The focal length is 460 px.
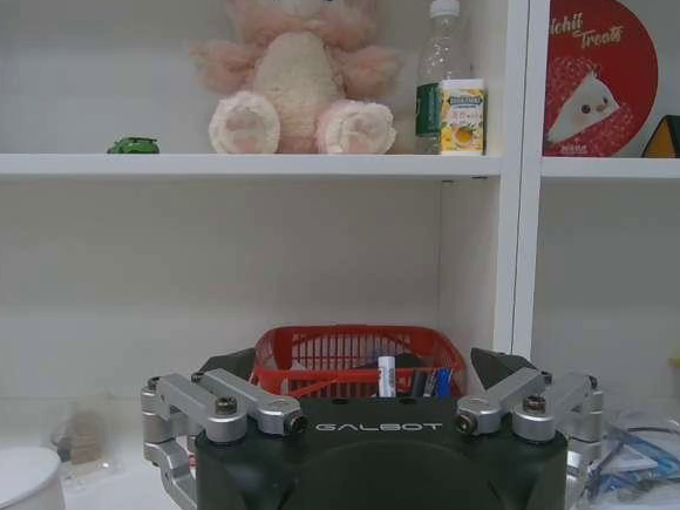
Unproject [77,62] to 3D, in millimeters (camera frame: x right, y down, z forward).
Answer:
(-368, -270, 641)

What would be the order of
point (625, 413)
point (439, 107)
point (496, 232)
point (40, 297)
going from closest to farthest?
1. point (496, 232)
2. point (439, 107)
3. point (625, 413)
4. point (40, 297)

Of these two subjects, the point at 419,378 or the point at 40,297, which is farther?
the point at 40,297

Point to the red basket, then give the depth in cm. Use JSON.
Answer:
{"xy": [358, 351], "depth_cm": 68.5}

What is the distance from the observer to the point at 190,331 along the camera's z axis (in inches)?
27.32

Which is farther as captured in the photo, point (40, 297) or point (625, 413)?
point (40, 297)

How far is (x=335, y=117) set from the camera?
0.469 metres

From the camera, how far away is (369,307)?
69.5 cm

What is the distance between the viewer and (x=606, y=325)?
70.7 cm

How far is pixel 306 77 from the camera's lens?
1.729 ft

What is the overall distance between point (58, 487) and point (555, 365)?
2.152ft

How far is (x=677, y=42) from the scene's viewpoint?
647 mm

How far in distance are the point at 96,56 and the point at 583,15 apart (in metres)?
0.649

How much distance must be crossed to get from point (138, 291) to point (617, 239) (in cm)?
71.8

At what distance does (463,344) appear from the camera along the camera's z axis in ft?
1.837

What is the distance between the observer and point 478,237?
0.505 meters

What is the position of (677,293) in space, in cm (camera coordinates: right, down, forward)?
(51.6, 5.9, 70.2)

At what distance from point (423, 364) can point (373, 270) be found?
152mm
